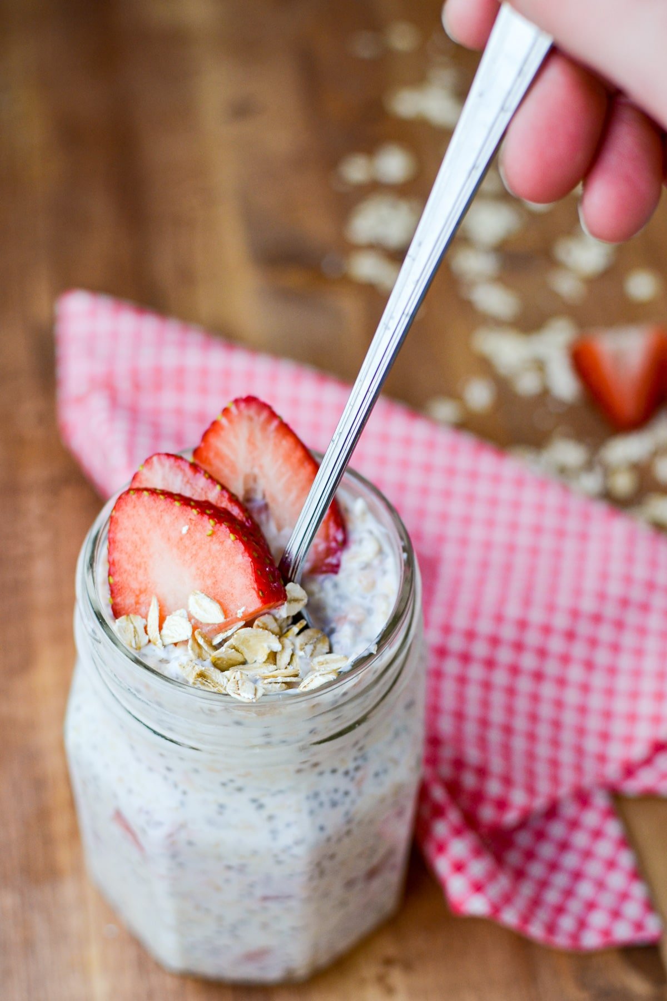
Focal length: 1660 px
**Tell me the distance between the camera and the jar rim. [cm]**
~35.2 cm

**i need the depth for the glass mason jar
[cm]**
~38.2 cm

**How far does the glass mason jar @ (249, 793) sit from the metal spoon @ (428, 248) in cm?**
~13.5 cm

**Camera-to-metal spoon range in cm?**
~32.5 cm

